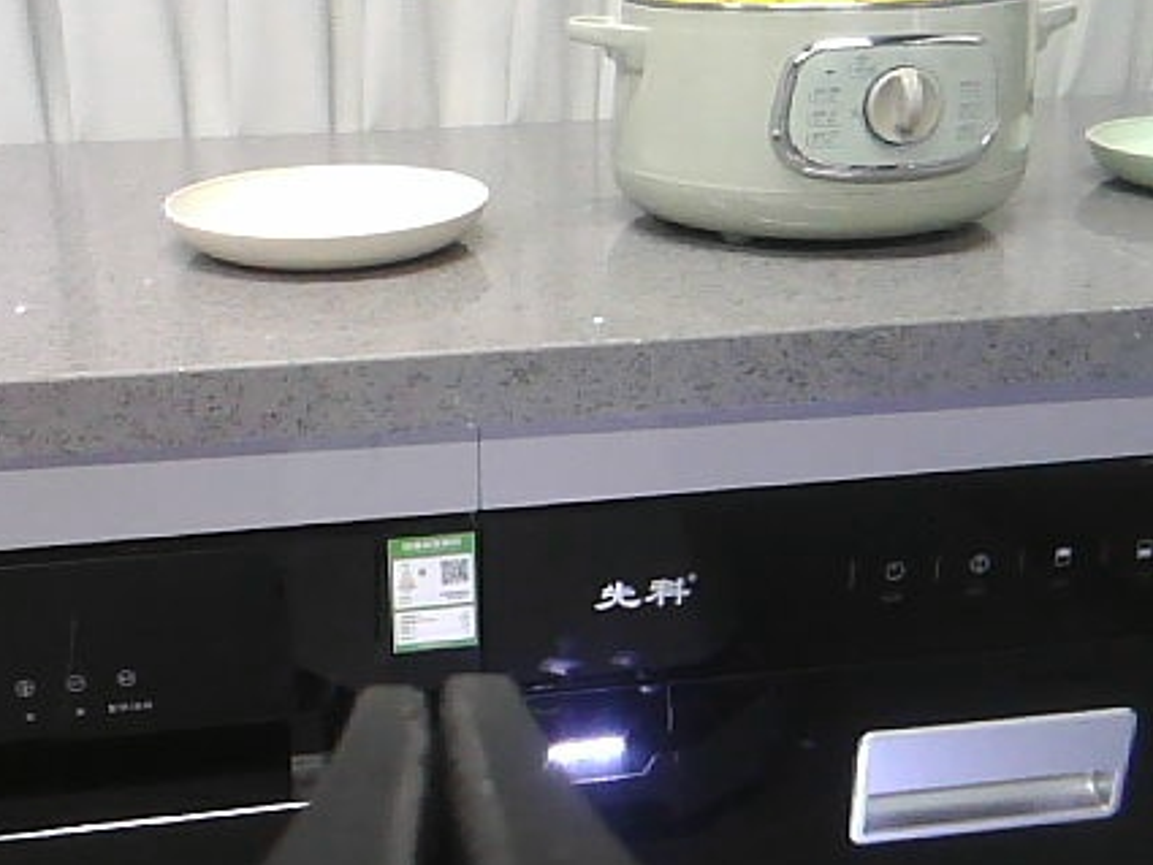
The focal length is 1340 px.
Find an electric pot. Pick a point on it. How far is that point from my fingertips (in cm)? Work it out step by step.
Where the fingertips would meet: pixel (434, 773), depth: about 12.0 cm
Electric pot: pixel (771, 117), depth: about 73.1 cm
Ahead = object depth - fingertip depth = 73.1 - 12.0 = 61.1 cm
Right of the fingertips: about 18.4 cm
Down from the fingertips: about -20.4 cm
Straight-line distance = sqrt(ahead^2 + right^2 + down^2) = sqrt(61.1^2 + 18.4^2 + (-20.4)^2) = 67.0 cm
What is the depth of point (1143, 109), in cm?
120.5
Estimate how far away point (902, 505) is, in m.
0.703
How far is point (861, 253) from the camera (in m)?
0.764
